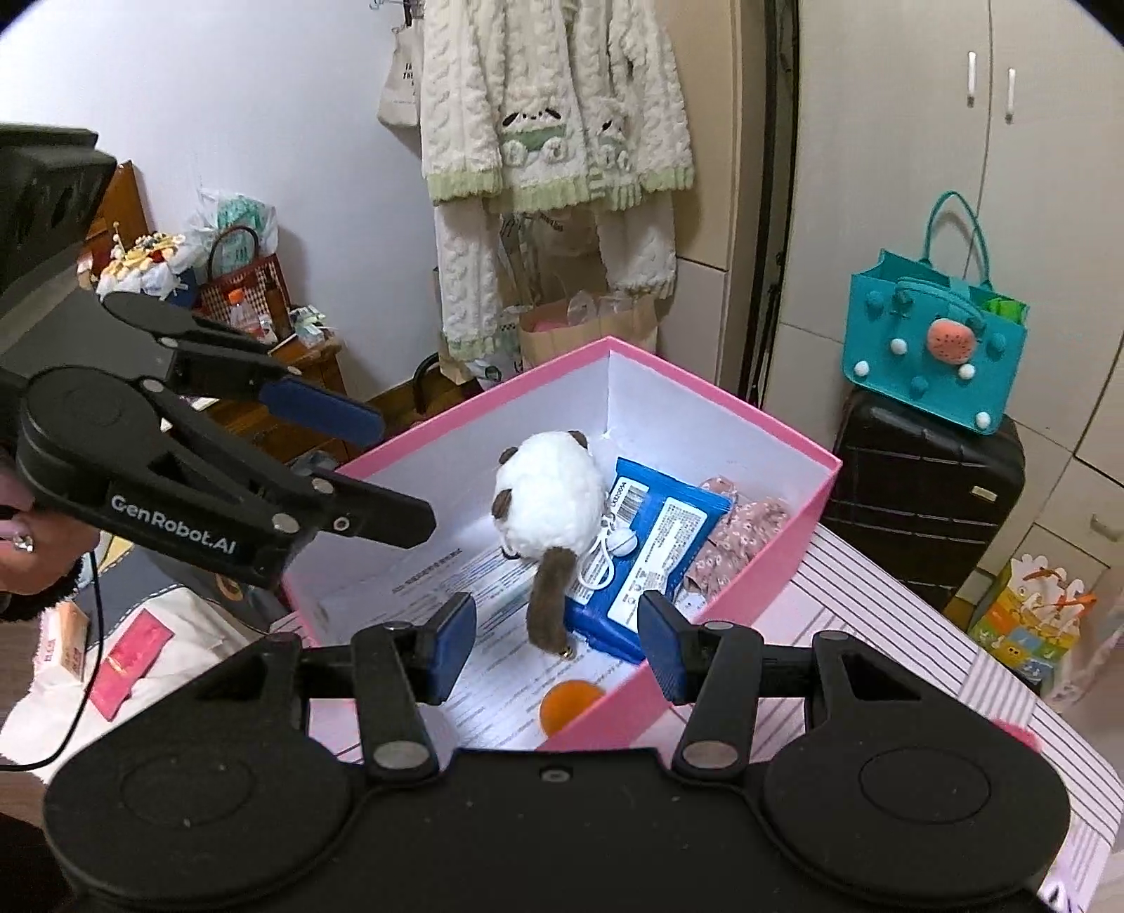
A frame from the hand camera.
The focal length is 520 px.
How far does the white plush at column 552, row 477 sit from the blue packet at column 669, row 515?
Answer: Approximately 8.5 centimeters.
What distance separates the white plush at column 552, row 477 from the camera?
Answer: Approximately 31.5 centimeters.
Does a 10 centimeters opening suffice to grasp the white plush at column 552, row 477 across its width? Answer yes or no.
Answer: Yes.
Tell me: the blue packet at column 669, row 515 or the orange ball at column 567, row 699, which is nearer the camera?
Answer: The orange ball.
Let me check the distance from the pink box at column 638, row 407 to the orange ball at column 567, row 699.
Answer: Approximately 23.5 centimeters.
